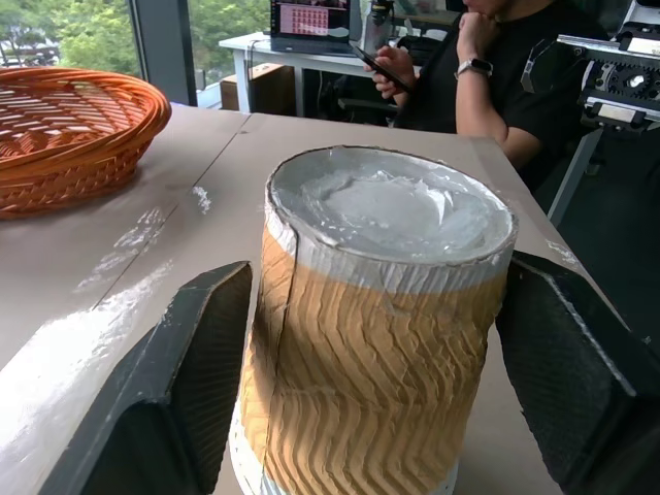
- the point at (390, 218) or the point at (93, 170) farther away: the point at (93, 170)
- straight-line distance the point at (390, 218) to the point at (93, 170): 32 centimeters
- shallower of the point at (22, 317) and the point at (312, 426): the point at (312, 426)
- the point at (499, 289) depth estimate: 8 centimeters
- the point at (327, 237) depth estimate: 7 centimeters
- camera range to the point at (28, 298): 26 centimeters
